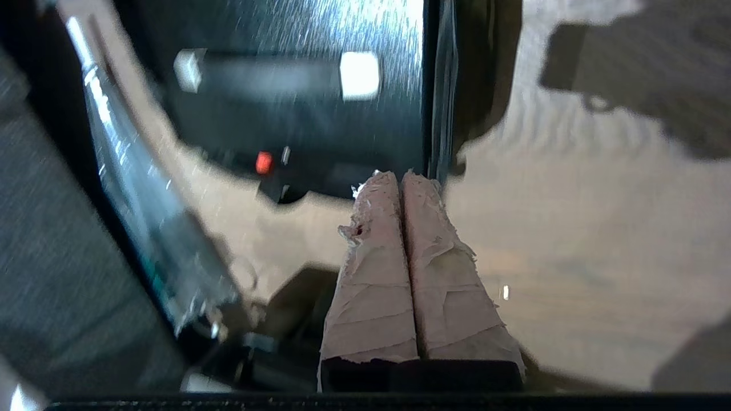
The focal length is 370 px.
Work out how far the spot at pixel [549, 311] is from the camera's viewpoint.
49.4cm
Work out how far the spot at pixel [707, 19] is from the camera's viewpoint.
29.6cm
Work out how far the spot at pixel [55, 373] is from the camera's viewpoint.
61.2cm
Work out how far the spot at pixel [229, 134] is from the camera's viewpoint.
34.7cm
Work out how far the spot at pixel [598, 98] is from the camera's viewpoint.
35.3cm
